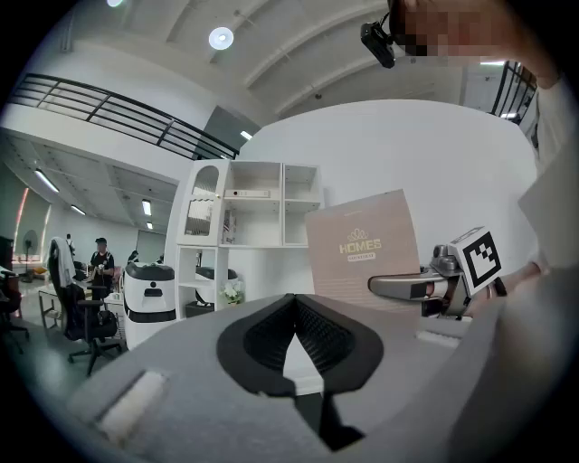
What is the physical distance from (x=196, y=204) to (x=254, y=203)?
40.5 centimetres

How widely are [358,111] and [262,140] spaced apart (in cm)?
167.9

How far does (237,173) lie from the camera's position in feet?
3.474

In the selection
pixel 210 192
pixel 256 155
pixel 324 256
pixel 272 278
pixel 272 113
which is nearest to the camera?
pixel 324 256

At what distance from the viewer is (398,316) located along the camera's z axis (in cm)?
6.0

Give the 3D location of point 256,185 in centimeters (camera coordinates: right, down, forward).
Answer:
(-30.1, -38.5, 114.9)

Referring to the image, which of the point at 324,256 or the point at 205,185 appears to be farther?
the point at 205,185

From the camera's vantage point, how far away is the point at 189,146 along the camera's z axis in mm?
2011

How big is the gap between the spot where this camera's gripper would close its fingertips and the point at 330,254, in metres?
0.138

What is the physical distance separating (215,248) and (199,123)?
321.4 centimetres

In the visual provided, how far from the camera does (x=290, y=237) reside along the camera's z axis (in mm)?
1181

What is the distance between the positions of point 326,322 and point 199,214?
97.9 cm

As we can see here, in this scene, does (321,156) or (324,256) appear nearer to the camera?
(324,256)

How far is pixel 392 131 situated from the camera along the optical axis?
2.891ft

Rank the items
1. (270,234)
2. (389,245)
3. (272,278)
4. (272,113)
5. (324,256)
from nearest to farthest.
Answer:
(389,245) < (324,256) < (270,234) < (272,278) < (272,113)

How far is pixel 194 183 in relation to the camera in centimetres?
84.5

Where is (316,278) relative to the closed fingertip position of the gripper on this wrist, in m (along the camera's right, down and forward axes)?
(0.039, 0.039, 0.134)

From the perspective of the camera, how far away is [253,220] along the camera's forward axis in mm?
1103

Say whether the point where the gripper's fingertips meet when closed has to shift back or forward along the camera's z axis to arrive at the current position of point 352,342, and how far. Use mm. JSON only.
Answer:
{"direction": "back", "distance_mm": 60}

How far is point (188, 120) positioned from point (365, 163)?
132.16 inches

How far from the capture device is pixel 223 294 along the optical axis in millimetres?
773

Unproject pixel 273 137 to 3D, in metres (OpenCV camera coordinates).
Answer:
(-0.285, -1.544, 2.011)

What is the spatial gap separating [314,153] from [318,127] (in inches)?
17.61

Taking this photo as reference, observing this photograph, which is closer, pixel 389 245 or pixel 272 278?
pixel 389 245

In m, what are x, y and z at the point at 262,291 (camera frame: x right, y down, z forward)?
(-0.324, 0.722, 1.486)

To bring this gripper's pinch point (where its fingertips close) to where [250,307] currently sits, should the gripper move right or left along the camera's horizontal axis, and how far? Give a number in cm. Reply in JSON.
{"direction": "left", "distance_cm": 3.6}

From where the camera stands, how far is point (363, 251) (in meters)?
0.201
